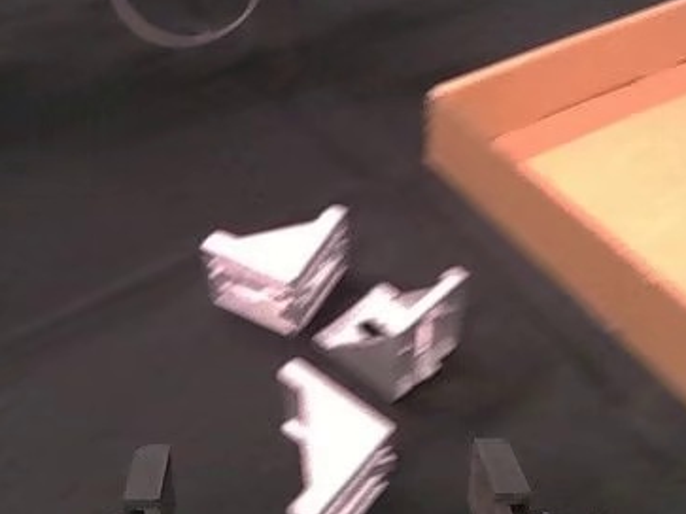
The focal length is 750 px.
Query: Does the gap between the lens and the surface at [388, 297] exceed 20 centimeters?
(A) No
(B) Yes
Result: (B) Yes
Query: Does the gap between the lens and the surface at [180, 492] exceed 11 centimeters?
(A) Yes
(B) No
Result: (A) Yes
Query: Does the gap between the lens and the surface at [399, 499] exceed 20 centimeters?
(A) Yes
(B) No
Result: (A) Yes
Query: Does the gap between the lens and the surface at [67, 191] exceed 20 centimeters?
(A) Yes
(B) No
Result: (A) Yes
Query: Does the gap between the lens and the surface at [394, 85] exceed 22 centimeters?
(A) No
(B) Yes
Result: (B) Yes
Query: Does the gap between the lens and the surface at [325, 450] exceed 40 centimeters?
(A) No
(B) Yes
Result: (A) No
